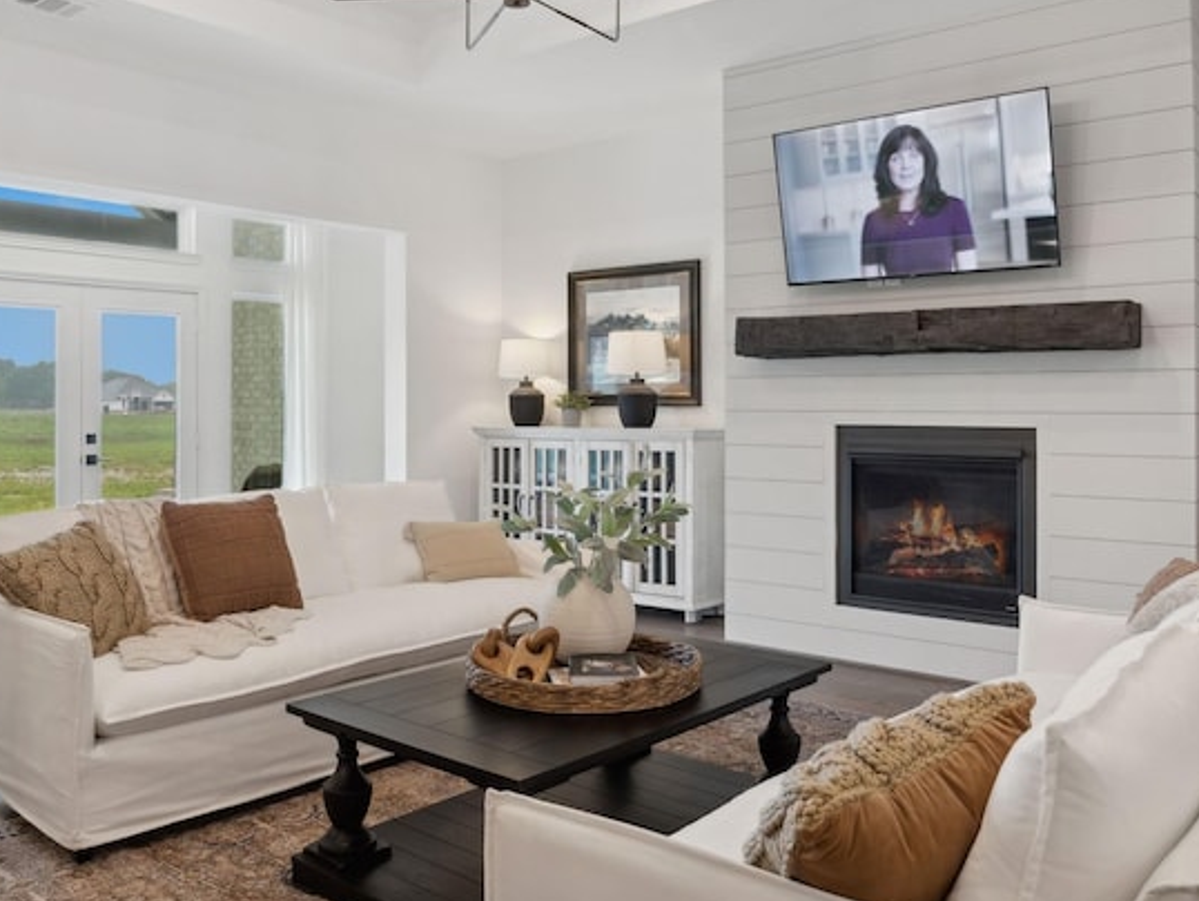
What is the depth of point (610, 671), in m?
2.709
